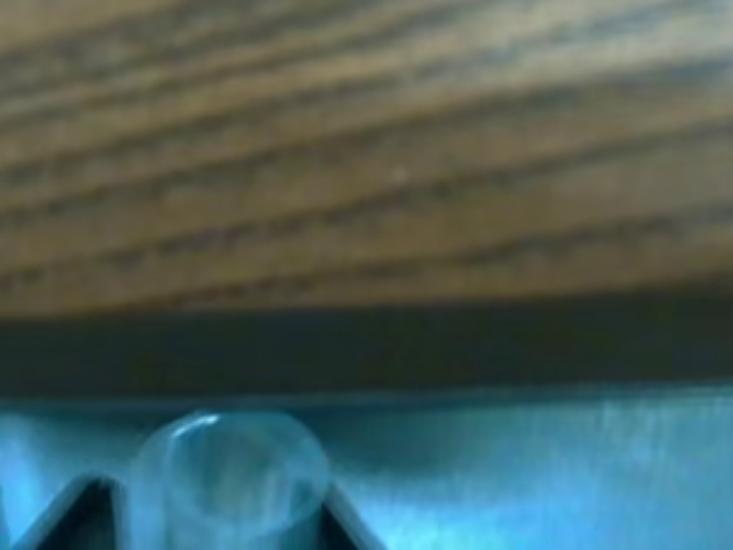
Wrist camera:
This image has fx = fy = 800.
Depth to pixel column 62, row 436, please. Around 119 mm.
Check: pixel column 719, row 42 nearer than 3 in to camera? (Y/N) N
